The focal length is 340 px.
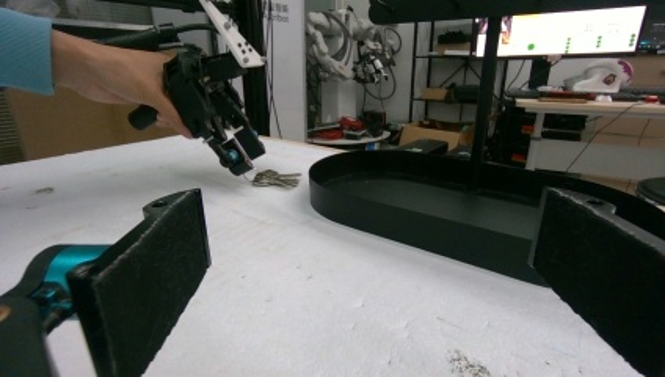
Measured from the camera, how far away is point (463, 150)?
72.41 inches

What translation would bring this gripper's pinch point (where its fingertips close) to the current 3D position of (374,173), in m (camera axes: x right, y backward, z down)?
(0.042, -0.305, -0.024)

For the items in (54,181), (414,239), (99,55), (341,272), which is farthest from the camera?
(54,181)

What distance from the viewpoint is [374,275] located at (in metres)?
0.229

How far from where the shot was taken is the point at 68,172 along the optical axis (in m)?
0.452

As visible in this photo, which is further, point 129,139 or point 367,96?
point 367,96

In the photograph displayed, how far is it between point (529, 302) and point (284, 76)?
2.581m

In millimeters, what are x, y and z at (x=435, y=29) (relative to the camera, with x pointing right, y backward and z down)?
(925, -3048, -1424)

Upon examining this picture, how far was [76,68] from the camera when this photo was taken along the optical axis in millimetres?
305

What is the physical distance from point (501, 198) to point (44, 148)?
7.063ft

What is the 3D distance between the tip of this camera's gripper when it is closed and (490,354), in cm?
11.6

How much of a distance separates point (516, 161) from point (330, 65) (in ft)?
5.404

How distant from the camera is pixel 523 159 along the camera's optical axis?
2.577 m

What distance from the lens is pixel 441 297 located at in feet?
0.677

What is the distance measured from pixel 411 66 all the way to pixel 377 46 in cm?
45.1

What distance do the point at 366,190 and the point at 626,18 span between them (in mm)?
1527

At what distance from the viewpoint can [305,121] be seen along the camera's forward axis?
111.13 inches

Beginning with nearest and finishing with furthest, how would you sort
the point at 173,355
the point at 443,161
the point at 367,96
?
1. the point at 173,355
2. the point at 443,161
3. the point at 367,96

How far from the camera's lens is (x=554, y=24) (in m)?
1.380

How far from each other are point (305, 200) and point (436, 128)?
2.706 meters

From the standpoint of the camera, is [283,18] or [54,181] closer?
[54,181]

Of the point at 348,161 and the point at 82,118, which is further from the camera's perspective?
the point at 82,118

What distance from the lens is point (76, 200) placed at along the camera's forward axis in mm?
358

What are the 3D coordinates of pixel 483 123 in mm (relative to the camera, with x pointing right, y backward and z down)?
(149, -333, -63)

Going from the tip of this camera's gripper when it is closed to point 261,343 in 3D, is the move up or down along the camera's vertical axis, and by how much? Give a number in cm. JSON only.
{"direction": "down", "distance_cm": 7.4}

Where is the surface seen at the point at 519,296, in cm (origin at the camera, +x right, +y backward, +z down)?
(11.4, -20.6, 6.6)

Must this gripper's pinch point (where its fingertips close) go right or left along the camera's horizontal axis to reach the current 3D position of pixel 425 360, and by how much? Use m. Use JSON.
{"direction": "right", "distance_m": 0.036}
